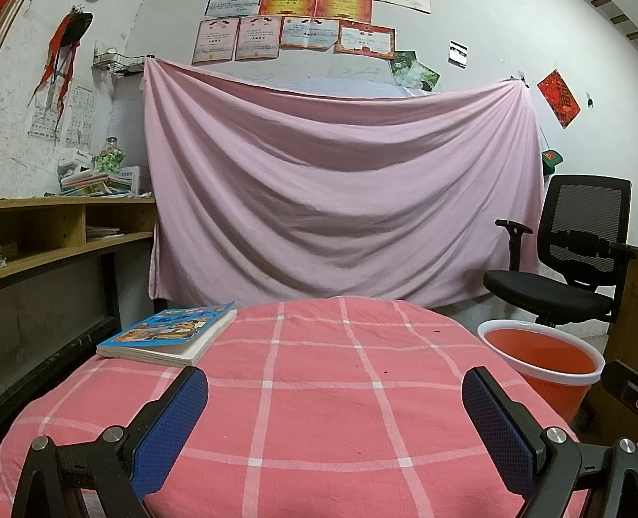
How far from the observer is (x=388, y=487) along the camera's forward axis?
147mm

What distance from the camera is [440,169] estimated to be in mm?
1216

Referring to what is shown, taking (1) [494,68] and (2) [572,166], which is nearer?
(1) [494,68]

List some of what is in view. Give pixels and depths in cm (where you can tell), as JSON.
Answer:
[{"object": "white wall", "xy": [478, 10]}, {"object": "rounded checked-cloth table", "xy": [320, 424], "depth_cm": 21.4}, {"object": "big pink sheet", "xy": [340, 196], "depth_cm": 117.5}]

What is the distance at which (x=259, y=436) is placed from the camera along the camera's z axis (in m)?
0.19

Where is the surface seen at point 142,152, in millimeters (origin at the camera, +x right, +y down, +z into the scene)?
(-754, -468, 1083)

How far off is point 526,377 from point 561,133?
175.1 cm

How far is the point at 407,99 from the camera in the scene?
1148mm

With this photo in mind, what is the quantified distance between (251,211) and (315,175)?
0.28 metres

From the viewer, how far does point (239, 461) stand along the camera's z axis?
166 millimetres

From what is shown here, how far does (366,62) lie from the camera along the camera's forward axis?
3.785 ft

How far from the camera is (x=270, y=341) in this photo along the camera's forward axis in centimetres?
36.5

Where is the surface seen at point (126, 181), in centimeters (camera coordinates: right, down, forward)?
(-75.7, -32.1, 99.5)

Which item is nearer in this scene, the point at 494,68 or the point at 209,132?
the point at 209,132

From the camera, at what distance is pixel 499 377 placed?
0.29 meters

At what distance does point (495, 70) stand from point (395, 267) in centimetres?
124.0

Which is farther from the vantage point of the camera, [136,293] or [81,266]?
[136,293]

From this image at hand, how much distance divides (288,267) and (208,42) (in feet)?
3.68
